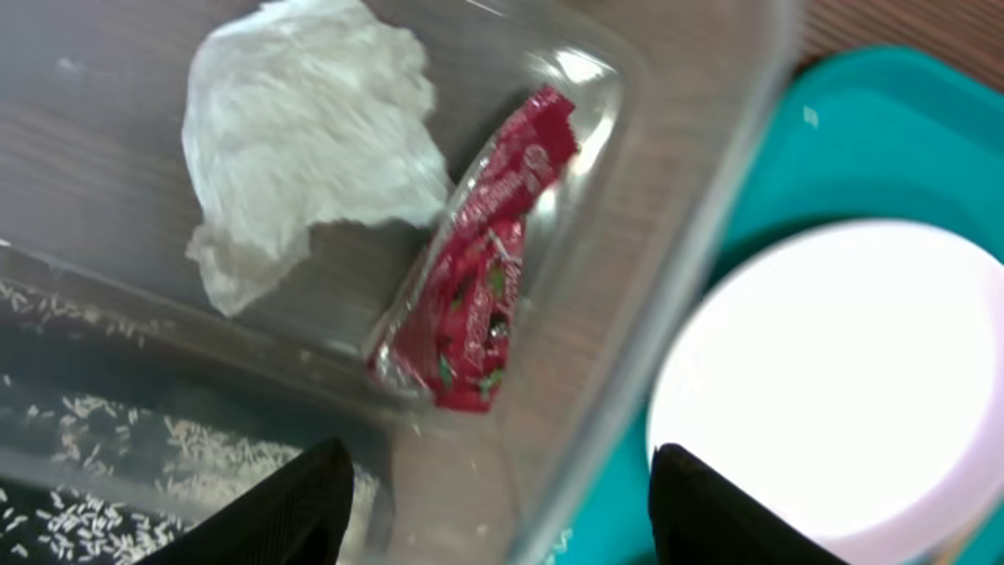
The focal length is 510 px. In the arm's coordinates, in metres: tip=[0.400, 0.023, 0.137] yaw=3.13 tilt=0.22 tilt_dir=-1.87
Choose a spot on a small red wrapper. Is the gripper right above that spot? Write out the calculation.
Small red wrapper: pixel (436, 347)
Spot straight below the gripper: (482, 294)
Gap right in the image ≈ -0.019 m
Gap up in the image ≈ -0.020 m
Image right, in the arm's axes = (cos(yaw), sin(yaw)) = (cos(3.13), sin(3.13)) = (-1.000, 0.012)
Image up, in the arm's axes = (-sin(yaw), cos(yaw)) = (-0.012, -1.000)
Move = gap right · image right + gap up · image up = -0.019 · (-1.000, 0.012) + (-0.020) · (-0.012, -1.000) = (0.019, 0.020) m
Goal = tip + move = (0.400, 0.023) + (0.019, 0.020) = (0.419, 0.043) m
Length of the move = √(0.019² + 0.020²) = 0.028 m
Lined up (within 0.02 m)? 0.028 ≥ 0.02, so no
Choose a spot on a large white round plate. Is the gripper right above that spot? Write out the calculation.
Large white round plate: pixel (827, 394)
Spot straight below the gripper: (482, 294)
Gap right in the image ≈ 0.172 m
Gap up in the image ≈ -0.056 m
Image right, in the arm's axes = (cos(yaw), sin(yaw)) = (cos(3.13), sin(3.13)) = (-1.000, 0.012)
Image up, in the arm's axes = (-sin(yaw), cos(yaw)) = (-0.012, -1.000)
Move = gap right · image right + gap up · image up = 0.172 · (-1.000, 0.012) + (-0.056) · (-0.012, -1.000) = (-0.171, 0.058) m
Goal = tip + move = (0.400, 0.023) + (-0.171, 0.058) = (0.229, 0.081) m
Length of the move = √((-0.171)² + 0.058²) = 0.181 m
Lined up (within 0.02 m)? 0.181 ≥ 0.02, so no
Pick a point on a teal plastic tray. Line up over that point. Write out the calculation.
Teal plastic tray: pixel (883, 149)
Spot straight below the gripper: (482, 294)
Gap right in the image ≈ 0.178 m
Gap up in the image ≈ 0.062 m
Image right, in the arm's axes = (cos(yaw), sin(yaw)) = (cos(3.13), sin(3.13)) = (-1.000, 0.012)
Image up, in the arm's axes = (-sin(yaw), cos(yaw)) = (-0.012, -1.000)
Move = gap right · image right + gap up · image up = 0.178 · (-1.000, 0.012) + 0.062 · (-0.012, -1.000) = (-0.179, -0.060) m
Goal = tip + move = (0.400, 0.023) + (-0.179, -0.060) = (0.221, -0.037) m
Length of the move = √((-0.179)² + (-0.060)²) = 0.189 m
Lined up already (within 0.02 m)? 0.189 ≥ 0.02, so no
